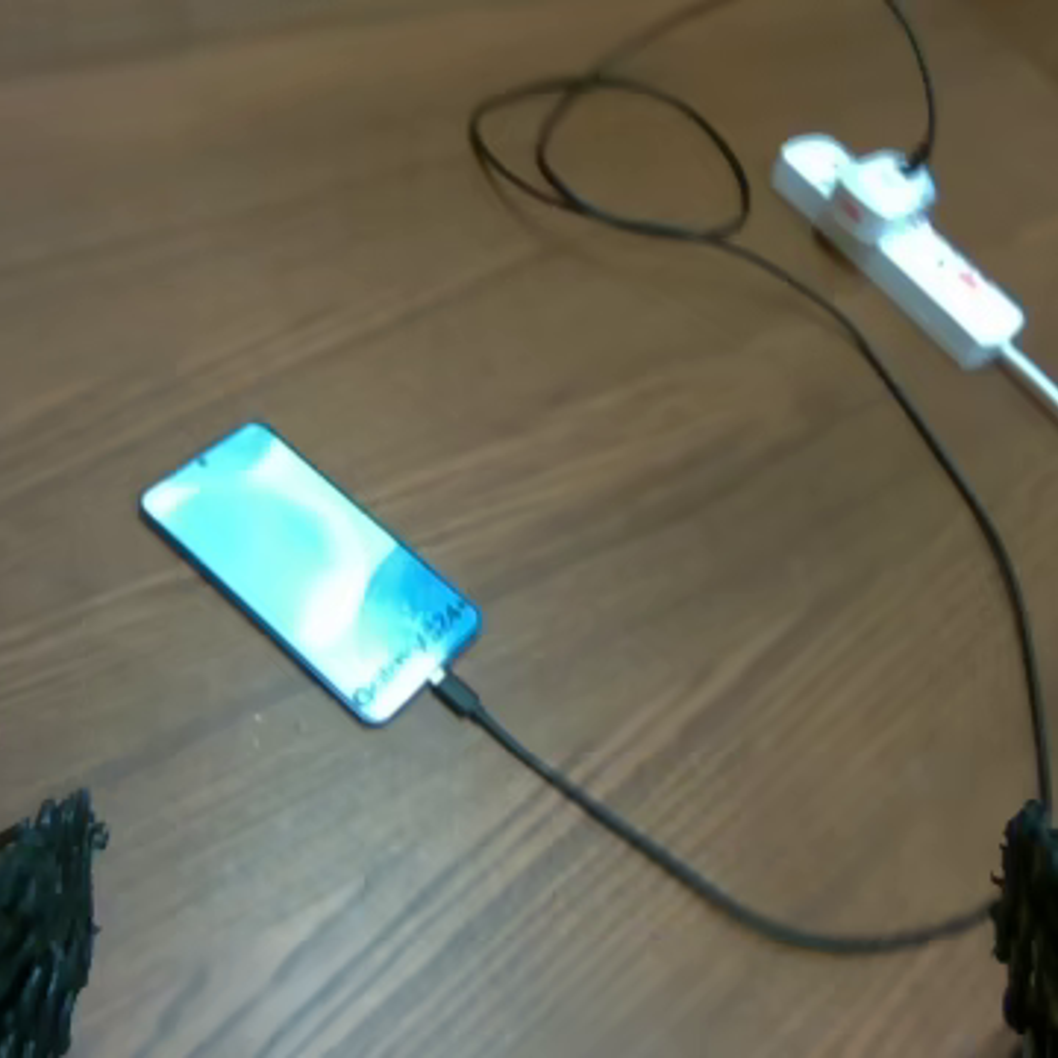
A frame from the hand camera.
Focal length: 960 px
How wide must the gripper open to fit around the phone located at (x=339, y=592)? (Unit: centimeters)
The true width of the phone located at (x=339, y=592) is 7.1 cm.

